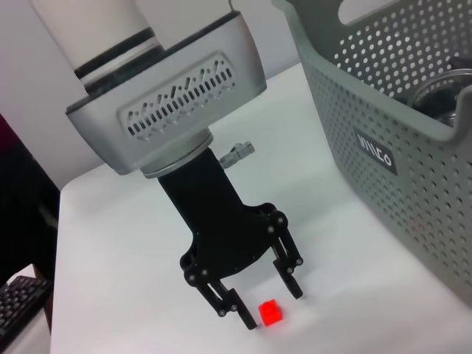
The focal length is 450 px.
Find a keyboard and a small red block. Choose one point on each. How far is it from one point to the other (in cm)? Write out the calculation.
Keyboard: pixel (18, 299), depth: about 87.1 cm
Small red block: pixel (271, 312), depth: about 37.0 cm
Gap in the image plane: about 46.9 cm
Depth gap = 87.1 - 37.0 = 50.1 cm
Straight-line distance = sqrt(gap in the image plane^2 + depth gap^2) = sqrt(46.9^2 + 50.1^2) = 68.6 cm
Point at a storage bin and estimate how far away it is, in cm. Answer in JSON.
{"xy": [413, 184], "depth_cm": 29.4}
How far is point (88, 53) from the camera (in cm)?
25.1
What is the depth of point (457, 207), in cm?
25.3
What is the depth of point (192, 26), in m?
0.70
